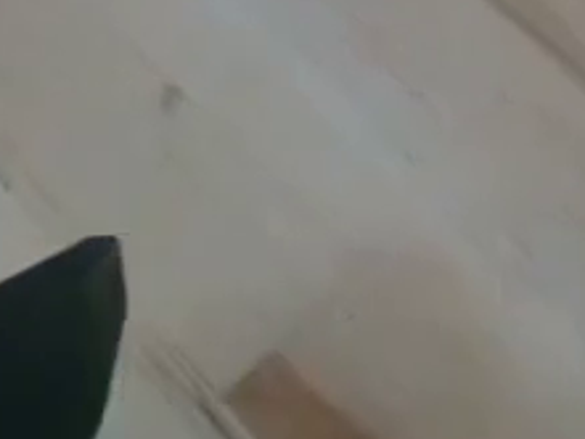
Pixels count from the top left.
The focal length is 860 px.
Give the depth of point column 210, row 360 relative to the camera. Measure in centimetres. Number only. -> 14.9
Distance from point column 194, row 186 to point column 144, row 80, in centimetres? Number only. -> 2.2
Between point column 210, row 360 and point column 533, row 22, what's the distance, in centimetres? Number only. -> 8.2
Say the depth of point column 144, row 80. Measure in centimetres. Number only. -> 15.6
